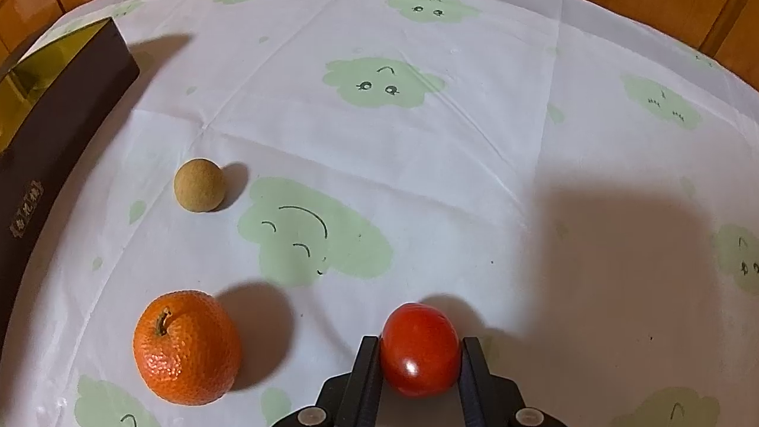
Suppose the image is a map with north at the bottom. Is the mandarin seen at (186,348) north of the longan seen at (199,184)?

yes

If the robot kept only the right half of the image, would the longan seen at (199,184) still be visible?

no

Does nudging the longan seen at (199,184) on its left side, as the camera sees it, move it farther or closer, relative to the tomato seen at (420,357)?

closer

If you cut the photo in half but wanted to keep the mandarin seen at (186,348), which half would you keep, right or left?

left

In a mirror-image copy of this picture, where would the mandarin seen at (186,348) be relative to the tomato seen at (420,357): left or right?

right

